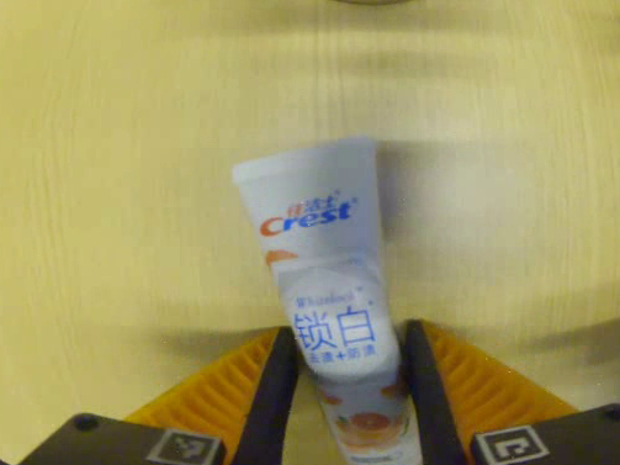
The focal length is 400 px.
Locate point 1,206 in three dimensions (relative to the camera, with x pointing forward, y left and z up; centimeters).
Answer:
(16.5, 16.5, 0.6)

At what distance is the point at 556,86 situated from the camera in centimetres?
13.8

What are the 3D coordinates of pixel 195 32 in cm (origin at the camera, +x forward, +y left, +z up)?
(14.3, 5.1, 9.4)

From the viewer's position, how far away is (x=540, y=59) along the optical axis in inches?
5.38

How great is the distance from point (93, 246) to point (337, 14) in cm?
15.8

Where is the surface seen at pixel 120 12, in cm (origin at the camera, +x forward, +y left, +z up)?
(14.3, 9.3, 11.1)

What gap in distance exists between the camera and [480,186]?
14.9 centimetres

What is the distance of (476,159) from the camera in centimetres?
14.7

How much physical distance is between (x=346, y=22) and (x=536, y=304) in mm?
164

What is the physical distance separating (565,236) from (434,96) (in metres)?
0.09

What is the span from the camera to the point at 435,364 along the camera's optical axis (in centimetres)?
12.1

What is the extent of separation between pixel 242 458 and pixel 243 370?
0.05m

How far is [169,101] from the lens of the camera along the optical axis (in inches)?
5.86

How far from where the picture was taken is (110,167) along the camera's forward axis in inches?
6.10

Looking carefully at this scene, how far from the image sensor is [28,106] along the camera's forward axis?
15.4 cm

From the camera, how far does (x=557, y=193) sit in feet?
0.48

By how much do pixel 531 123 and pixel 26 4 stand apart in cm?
27.9

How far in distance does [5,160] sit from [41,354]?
0.12 metres
